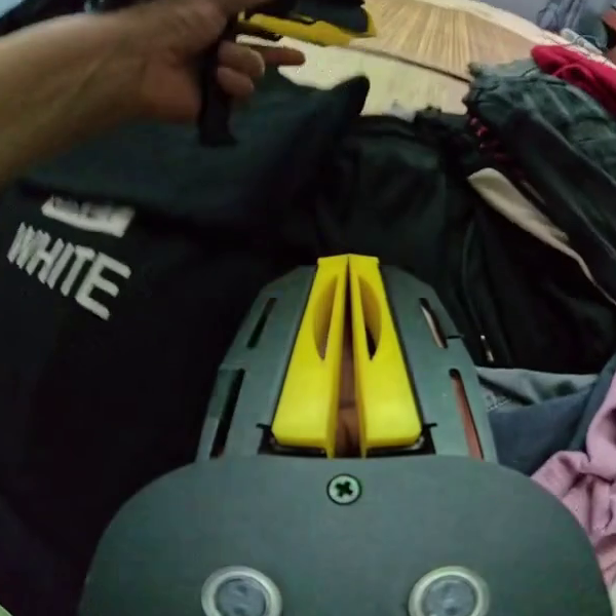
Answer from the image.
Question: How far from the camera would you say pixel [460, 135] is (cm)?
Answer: Approximately 27.9 cm.

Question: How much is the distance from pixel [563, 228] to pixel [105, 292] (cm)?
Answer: Approximately 48.9 cm.

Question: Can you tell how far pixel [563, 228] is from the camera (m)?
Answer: Approximately 0.216 m.

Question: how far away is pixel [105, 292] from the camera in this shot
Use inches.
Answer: Approximately 10.5 in.

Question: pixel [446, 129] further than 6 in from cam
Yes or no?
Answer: Yes.

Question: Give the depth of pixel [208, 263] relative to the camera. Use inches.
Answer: Approximately 10.7 in.

